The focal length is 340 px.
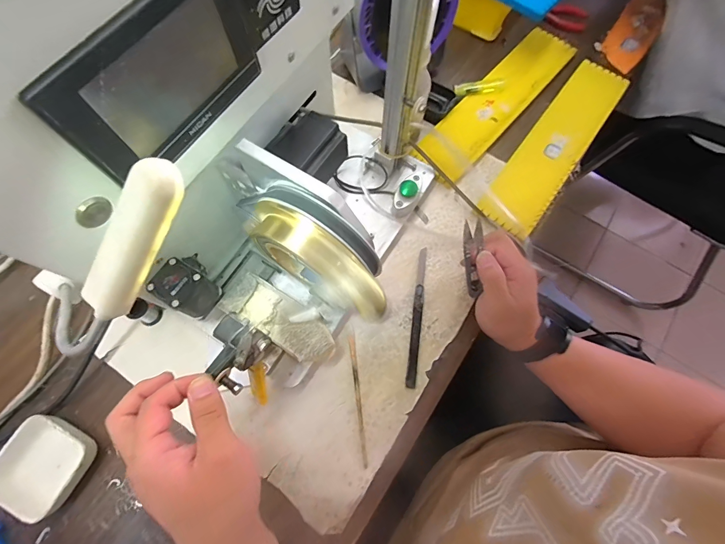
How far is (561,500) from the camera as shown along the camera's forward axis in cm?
28.1

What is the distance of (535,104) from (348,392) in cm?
53.0

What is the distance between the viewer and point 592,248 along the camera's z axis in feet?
4.22

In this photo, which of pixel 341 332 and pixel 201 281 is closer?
pixel 201 281

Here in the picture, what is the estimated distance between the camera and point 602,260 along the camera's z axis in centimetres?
128.3

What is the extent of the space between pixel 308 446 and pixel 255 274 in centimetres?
20.7

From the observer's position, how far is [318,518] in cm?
36.6

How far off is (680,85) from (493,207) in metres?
0.49

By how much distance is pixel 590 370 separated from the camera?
37.8 centimetres

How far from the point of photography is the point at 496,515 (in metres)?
0.32

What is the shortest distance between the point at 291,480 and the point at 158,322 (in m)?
0.26

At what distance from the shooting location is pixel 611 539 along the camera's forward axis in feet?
0.79

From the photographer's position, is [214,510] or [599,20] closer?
[214,510]

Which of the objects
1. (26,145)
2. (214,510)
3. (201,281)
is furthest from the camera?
(201,281)

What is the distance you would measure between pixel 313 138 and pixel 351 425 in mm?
329

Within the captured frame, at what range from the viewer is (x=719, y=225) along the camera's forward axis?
78.8 centimetres

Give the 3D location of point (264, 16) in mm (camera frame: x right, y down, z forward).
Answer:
(-71, -187, 251)

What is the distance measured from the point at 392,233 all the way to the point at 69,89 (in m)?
0.34

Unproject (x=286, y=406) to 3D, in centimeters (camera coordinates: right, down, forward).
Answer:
(-8.9, 15.7, 40.1)

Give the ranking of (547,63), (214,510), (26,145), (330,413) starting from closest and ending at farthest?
(26,145) < (214,510) < (330,413) < (547,63)

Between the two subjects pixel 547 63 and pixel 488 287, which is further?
pixel 547 63

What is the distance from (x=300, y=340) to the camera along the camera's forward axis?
408mm

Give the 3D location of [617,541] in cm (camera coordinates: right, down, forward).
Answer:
(17.6, 18.6, 23.7)
